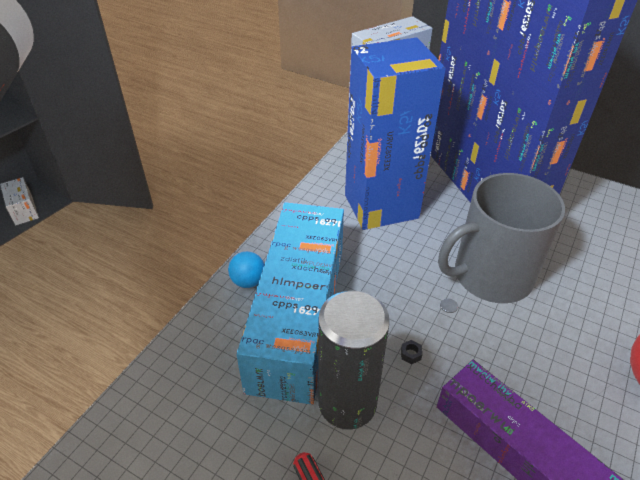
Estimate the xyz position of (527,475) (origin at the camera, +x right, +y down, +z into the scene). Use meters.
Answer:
(0.166, 0.189, 0.449)

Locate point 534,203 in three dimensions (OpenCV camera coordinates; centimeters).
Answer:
(22.6, -3.8, 59.0)

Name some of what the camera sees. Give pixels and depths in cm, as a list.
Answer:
- mug (499,248): 54.4 cm
- can (351,357): 41.0 cm

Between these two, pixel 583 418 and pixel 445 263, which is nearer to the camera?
pixel 583 418

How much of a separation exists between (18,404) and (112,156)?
734 mm

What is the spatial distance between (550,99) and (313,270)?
275 millimetres

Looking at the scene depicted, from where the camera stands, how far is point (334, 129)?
2.143m

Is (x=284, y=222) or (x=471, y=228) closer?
(x=471, y=228)

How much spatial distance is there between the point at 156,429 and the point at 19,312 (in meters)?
1.226

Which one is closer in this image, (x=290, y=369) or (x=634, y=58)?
(x=290, y=369)

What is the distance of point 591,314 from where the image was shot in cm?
58.6

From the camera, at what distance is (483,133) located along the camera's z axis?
0.644 meters

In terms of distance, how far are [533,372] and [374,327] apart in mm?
217

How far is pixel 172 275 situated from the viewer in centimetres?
161.7

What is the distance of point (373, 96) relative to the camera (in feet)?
1.788

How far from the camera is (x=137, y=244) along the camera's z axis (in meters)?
1.705

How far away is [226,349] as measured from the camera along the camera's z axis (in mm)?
554

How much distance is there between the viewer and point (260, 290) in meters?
0.520
